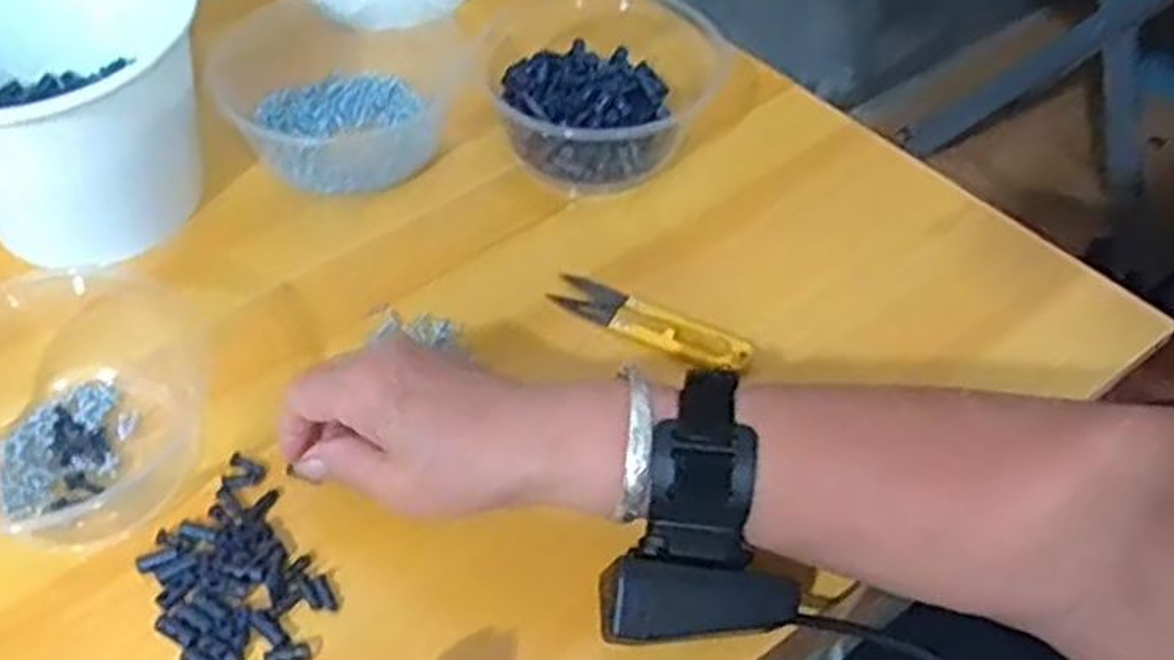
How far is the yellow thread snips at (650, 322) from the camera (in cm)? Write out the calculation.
Edge pixels: (550, 293), (743, 370)
Physical size ≈ 10.2 cm
Size in pixels = √((743 - 550)² + (370 - 293)²) = 208 px
Focal length ≈ 990 px
Distance from the camera = focal length × physical size / size in pixels = 990 × 10.2 / 208 = 48.5 cm
